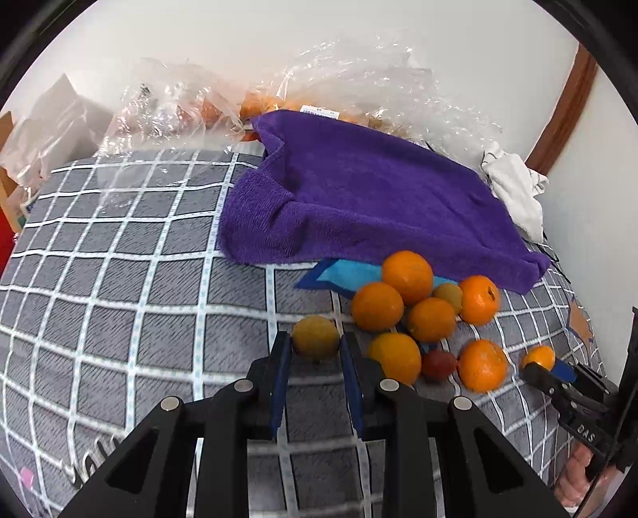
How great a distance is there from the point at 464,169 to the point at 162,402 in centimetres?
44.9

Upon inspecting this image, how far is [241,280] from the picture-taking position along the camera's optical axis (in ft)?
0.493

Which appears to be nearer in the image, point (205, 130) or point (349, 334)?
point (349, 334)

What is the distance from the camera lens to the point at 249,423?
0.206ft

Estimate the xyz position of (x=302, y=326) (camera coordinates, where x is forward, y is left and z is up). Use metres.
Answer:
(0.118, 0.006, -0.024)

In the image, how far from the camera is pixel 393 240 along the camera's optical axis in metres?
0.171

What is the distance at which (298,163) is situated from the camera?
238 millimetres

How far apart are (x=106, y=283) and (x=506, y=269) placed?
0.354m

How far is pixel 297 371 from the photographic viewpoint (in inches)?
5.01

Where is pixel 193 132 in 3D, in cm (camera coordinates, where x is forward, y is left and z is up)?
(21.5, 13.6, 16.2)

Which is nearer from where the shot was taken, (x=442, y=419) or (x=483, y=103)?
(x=442, y=419)

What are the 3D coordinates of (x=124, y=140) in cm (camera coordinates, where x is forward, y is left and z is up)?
(17.7, 21.0, 15.0)

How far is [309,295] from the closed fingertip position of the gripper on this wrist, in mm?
36

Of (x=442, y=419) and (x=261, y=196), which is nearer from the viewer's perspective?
(x=442, y=419)

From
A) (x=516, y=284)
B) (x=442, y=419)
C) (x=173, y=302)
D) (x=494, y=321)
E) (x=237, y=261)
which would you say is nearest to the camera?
(x=442, y=419)

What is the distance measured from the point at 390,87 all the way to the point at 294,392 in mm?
462

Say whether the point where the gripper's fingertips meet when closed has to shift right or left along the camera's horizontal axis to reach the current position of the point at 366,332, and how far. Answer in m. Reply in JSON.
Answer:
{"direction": "right", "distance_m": 0.033}

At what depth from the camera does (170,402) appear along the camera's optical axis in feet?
0.201

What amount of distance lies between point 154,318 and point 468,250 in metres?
0.240

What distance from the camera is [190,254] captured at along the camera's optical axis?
0.494 ft

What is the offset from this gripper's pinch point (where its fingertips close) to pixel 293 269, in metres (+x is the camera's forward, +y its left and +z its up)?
(0.038, 0.015, 0.040)

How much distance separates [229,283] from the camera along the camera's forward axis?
0.479 feet

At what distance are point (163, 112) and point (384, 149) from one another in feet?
0.957

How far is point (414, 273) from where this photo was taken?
15.8 cm

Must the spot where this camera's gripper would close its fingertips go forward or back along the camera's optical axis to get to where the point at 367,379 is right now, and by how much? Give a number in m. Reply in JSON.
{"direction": "back", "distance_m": 0.053}

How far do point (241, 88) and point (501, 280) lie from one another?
16.10 inches

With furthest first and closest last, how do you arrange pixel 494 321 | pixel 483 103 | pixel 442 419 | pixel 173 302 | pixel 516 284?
pixel 483 103, pixel 516 284, pixel 494 321, pixel 173 302, pixel 442 419
